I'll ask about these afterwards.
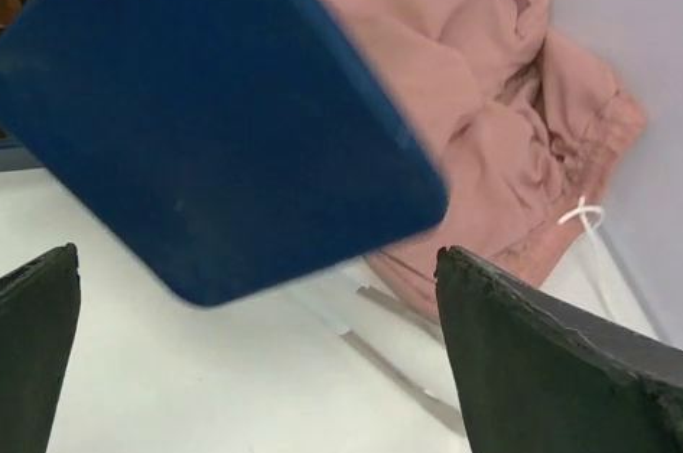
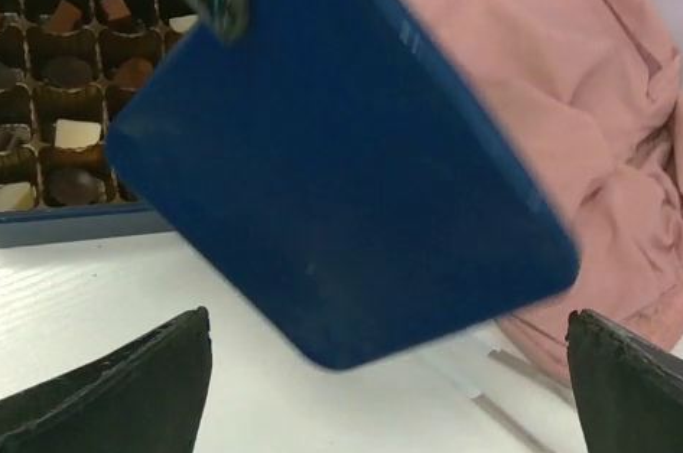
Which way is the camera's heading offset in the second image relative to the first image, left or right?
left
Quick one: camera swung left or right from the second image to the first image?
right
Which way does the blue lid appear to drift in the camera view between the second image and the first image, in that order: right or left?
left
